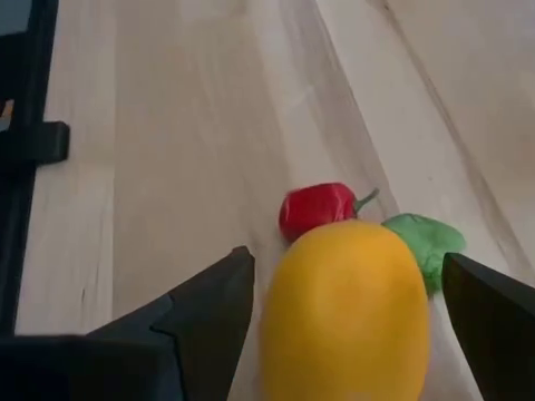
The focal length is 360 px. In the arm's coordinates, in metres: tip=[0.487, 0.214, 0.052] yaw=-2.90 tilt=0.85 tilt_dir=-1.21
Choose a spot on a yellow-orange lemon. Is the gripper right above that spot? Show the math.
Yellow-orange lemon: pixel (344, 306)
Going straight down, the gripper lands at: (355, 263)
Error right in the picture ~ -0.003 m
Error up in the picture ~ -0.013 m
Picture right, in the arm's axes = (cos(yaw), sin(yaw)) = (cos(-2.90), sin(-2.90)) = (-0.971, -0.239)
Picture up, in the arm's axes = (-sin(yaw), cos(yaw)) = (0.239, -0.971)
Move = error right * picture right + error up * picture up = -0.003 * (-0.971, -0.239) + (-0.013) * (0.239, -0.971) = (0.000, 0.013) m
Target = tip + move = (0.487, 0.214) + (0.000, 0.013) = (0.487, 0.227) m
Length of the move = sqrt(0.000**2 + 0.013**2) = 0.013 m
Lined up (within 0.02 m)? 0.013 < 0.02, so yes
